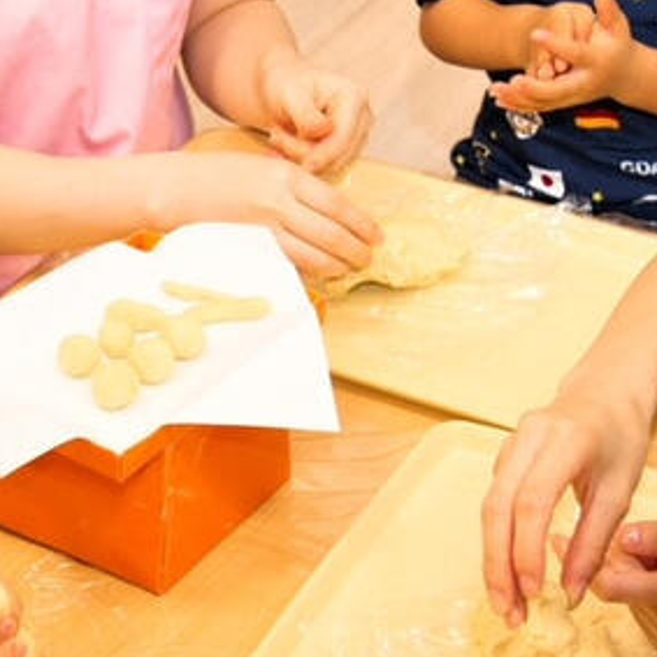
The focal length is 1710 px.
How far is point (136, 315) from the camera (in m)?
1.082
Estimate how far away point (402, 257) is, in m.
1.273
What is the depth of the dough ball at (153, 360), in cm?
104.8
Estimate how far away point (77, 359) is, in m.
1.054
